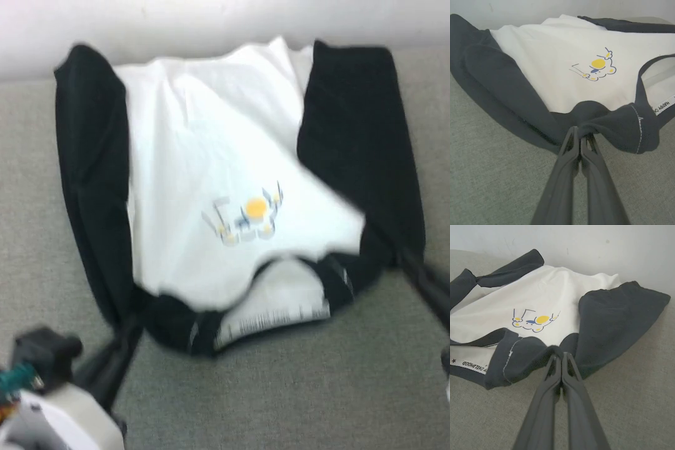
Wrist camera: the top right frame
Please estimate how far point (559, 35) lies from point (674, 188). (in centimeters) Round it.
Just about 32 cm.

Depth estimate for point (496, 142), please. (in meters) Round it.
0.19 m.

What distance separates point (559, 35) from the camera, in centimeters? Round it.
Its depth is about 31 cm.

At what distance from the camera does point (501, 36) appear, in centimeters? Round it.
Around 31 cm.

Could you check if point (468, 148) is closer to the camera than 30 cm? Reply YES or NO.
YES

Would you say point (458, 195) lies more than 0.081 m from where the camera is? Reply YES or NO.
YES

